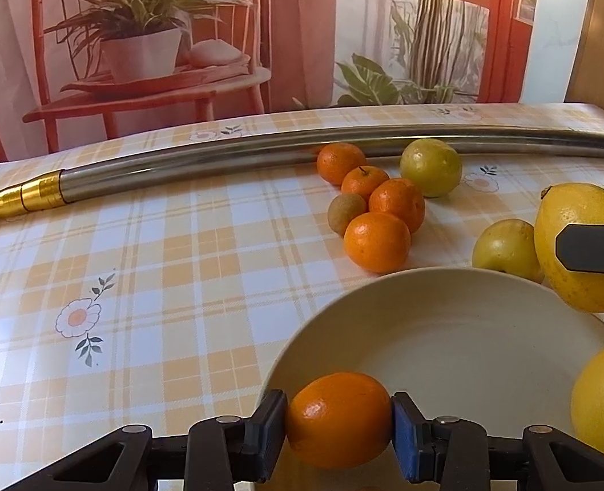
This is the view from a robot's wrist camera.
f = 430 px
Question: Between pixel (407, 427) and pixel (557, 307), how much farther out is the latter? Answer in a sentence.
Answer: The depth gap between pixel (407, 427) and the farther pixel (557, 307) is 9.2 cm.

Question: Checking: how far is pixel (302, 74) from my camera right now? Answer in a sentence.
Answer: The camera is separated from pixel (302, 74) by 72.6 cm.

Question: Say how far pixel (557, 307) is from pixel (265, 242). Answer in a sentence.
Answer: The distance separating pixel (557, 307) and pixel (265, 242) is roughly 18.1 cm.

Question: In terms of distance from the camera, by what margin does pixel (341, 144) exceed pixel (205, 380)? Answer in a sentence.
Answer: Taking pixel (205, 380) as the reference, pixel (341, 144) is farther away by 12.8 cm.

Question: How far back from the lens is pixel (265, 242)? Answer in a sentence.
Answer: From the lens, pixel (265, 242) is about 27.7 cm away.

Question: How far away from the viewer does pixel (467, 398) sit? Answer in a sentence.
Answer: The distance between the lens and pixel (467, 398) is 17.8 cm.

